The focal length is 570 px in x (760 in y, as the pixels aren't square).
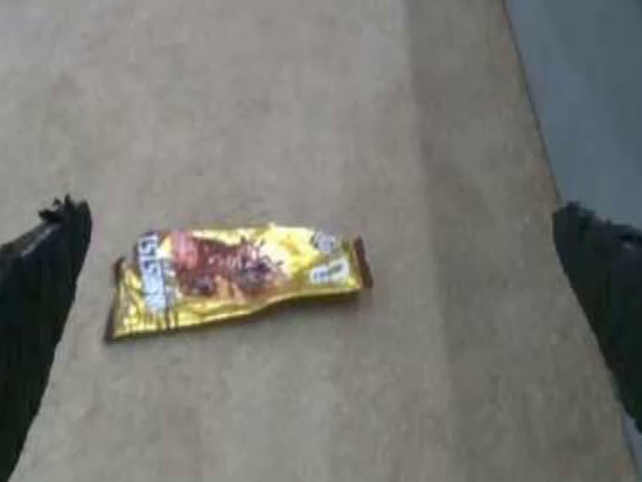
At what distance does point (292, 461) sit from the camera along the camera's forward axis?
377 millimetres

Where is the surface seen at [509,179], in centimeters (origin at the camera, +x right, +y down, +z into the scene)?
(17.2, -4.3, 53.7)

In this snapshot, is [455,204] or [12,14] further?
[12,14]

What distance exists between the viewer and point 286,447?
38.3cm

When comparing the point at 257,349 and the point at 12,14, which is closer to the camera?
the point at 257,349

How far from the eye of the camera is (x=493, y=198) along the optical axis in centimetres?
52.1

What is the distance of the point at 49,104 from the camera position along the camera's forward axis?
0.585 metres

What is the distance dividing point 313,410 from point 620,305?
1.014 ft

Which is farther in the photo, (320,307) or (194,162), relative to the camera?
(194,162)

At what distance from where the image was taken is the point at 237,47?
0.652m

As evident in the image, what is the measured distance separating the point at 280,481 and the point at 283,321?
99 millimetres

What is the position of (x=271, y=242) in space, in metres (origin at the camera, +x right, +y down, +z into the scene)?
(-0.041, 0.001, 0.464)

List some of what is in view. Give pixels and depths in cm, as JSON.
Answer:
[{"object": "gold-brown snack wrapper", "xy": [236, 276], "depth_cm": 44.8}]

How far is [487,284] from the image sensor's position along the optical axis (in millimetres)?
468

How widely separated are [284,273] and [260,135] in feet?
0.506

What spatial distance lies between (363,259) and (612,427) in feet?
0.624

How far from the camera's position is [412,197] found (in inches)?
20.49

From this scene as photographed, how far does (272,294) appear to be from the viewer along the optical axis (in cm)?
43.6
